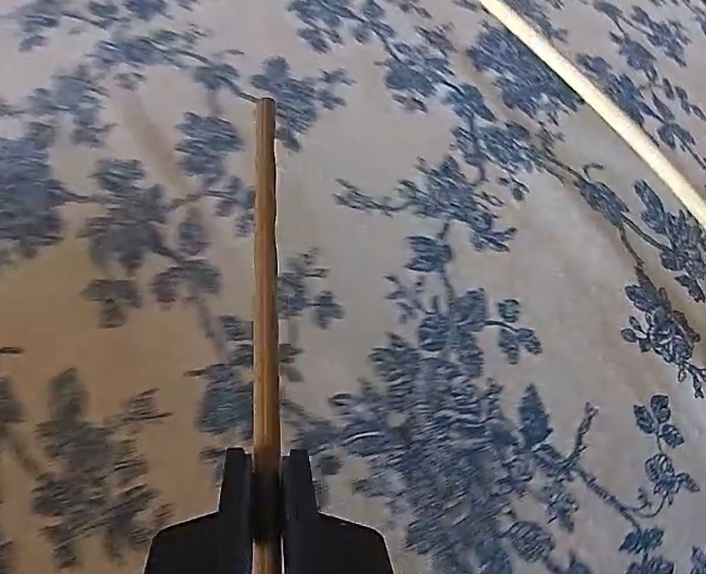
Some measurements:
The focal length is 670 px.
> For the log: distance between the spot at pixel [227, 165] and the spot at pixel [331, 51] in inches? Round it.
3
> Please tell me the depth of the spot at pixel [331, 51] as seen from the camera. In inches, please. Round it.
11
> Work out how far the spot at pixel [227, 165] is from the camera's viewpoint. In inches, please. Round it.
9
